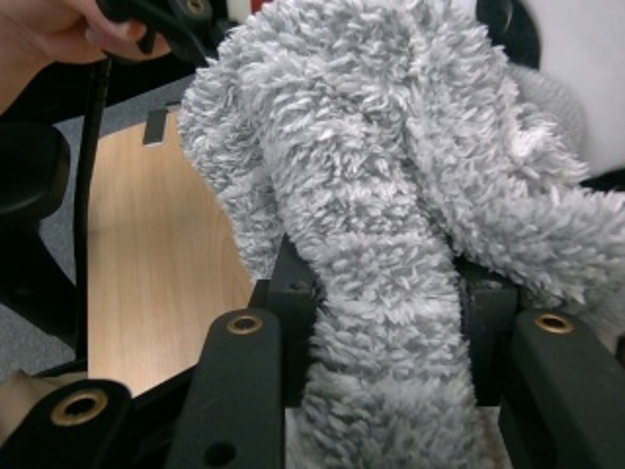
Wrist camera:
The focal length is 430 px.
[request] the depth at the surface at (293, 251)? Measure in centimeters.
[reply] It's 9.2 centimeters away.
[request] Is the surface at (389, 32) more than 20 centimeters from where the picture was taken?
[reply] no
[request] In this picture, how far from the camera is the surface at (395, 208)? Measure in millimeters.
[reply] Close to 82 millimeters.
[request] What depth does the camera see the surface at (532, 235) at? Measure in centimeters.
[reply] Maybe 7.6 centimeters.
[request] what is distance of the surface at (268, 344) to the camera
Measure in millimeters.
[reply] Around 69 millimeters.
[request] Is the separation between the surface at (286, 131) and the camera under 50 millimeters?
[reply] no
